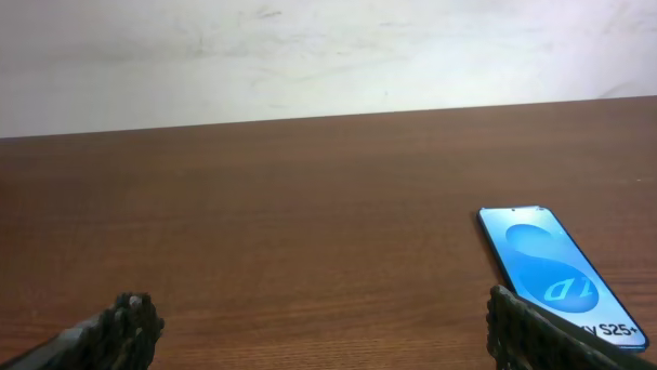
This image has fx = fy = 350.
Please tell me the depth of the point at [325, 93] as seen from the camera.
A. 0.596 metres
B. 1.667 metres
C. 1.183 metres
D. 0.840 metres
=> A
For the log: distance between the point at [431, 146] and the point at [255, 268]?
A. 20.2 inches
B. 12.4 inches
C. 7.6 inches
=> B
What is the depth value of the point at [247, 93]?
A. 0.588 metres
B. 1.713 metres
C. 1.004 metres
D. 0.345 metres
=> A
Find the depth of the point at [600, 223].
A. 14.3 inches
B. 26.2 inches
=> A
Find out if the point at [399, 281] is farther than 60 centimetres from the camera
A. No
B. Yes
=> A
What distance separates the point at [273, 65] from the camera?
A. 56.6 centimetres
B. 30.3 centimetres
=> A
